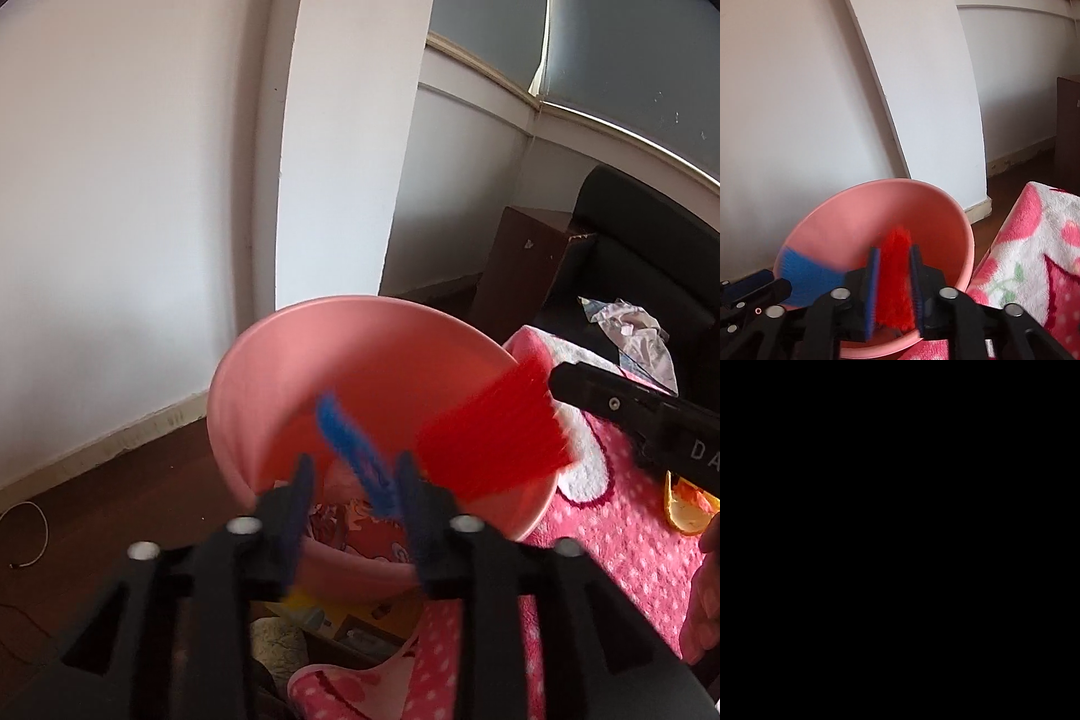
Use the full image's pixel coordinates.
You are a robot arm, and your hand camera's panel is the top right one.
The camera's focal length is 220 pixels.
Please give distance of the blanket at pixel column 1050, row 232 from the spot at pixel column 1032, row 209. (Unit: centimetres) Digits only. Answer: 3.6
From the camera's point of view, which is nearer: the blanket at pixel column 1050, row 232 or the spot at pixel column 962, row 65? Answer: blanket at pixel column 1050, row 232
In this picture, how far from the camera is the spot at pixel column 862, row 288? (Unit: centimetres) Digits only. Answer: 8.3
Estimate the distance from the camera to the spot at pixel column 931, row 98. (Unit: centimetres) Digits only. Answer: 57.0
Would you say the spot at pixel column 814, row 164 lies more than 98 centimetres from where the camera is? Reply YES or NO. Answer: NO
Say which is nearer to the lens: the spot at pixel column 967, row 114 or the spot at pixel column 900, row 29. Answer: spot at pixel column 900, row 29
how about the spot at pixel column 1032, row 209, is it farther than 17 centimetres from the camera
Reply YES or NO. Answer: YES
